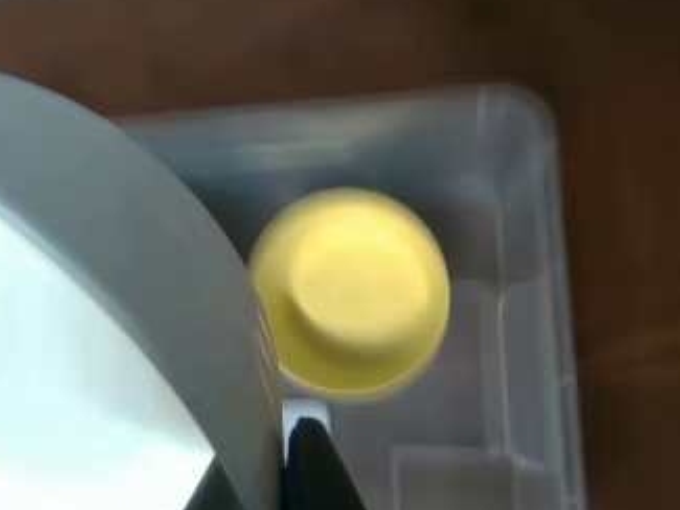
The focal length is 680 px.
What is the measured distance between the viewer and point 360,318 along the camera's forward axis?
44.1cm

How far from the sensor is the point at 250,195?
1.581 ft

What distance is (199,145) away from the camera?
493mm

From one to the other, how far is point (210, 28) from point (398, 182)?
0.189 m

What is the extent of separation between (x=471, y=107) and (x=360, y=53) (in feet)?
0.286

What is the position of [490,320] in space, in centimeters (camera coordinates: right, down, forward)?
(9.4, 4.1, 44.7)

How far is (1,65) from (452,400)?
44.3cm

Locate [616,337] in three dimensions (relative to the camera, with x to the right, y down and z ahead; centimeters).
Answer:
(16.6, 5.0, 43.3)

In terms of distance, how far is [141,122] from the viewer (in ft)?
1.659

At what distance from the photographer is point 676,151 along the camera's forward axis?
43.9cm

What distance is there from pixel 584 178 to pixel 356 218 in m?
0.146

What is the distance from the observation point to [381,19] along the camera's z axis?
0.480m

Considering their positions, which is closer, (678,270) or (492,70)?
(678,270)

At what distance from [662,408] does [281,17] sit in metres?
0.360

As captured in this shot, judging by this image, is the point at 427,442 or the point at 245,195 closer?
the point at 427,442

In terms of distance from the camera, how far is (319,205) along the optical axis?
44.3cm

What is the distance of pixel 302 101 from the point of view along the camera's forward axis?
48.4 centimetres

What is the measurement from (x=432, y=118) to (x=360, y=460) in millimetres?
233

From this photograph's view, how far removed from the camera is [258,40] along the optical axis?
0.495 meters

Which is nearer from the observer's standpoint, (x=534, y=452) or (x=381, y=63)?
(x=534, y=452)

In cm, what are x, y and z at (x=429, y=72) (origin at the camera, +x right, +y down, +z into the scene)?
(6.1, -12.6, 47.1)
